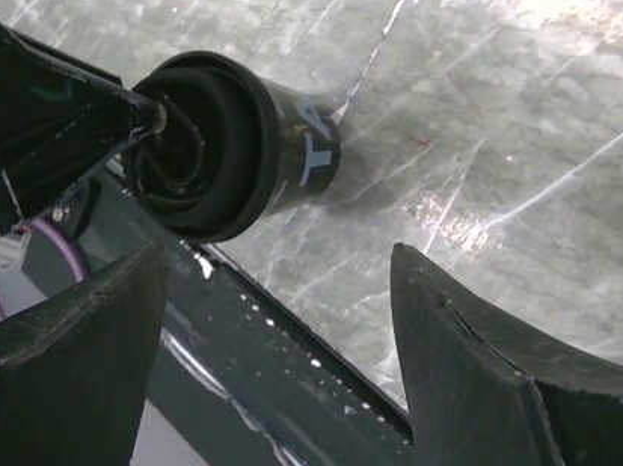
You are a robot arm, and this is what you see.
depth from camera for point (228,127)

0.245 m.

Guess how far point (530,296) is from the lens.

0.296 m.

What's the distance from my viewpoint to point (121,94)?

0.231 m.

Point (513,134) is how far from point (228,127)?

0.142 m.

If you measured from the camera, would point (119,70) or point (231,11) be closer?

Point (231,11).

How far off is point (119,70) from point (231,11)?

0.109 m.

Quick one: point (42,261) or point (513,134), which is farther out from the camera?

Point (42,261).

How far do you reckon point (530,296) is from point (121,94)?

0.212 m.

